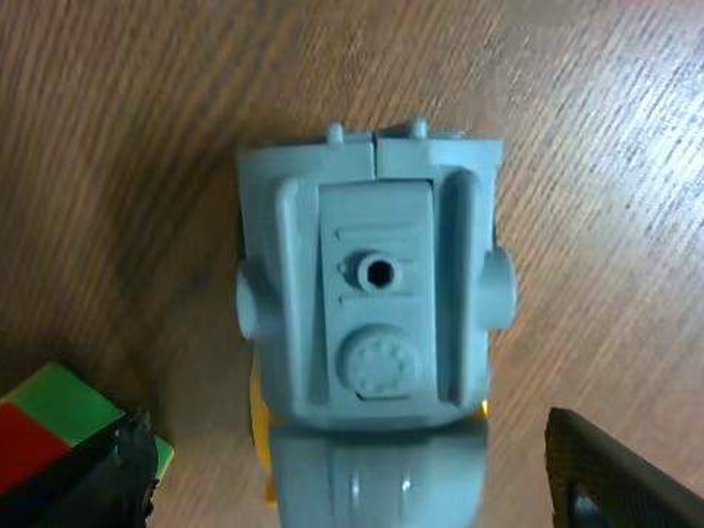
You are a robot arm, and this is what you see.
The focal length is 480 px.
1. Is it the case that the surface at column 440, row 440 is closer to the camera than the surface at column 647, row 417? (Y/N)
Y
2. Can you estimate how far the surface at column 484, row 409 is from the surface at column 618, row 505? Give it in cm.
2.4cm
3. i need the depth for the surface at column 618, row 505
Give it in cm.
7.1cm
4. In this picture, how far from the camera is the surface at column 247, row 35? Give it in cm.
12.8cm
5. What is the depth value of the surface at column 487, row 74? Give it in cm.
13.3cm
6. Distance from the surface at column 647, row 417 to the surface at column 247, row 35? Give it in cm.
17.6cm
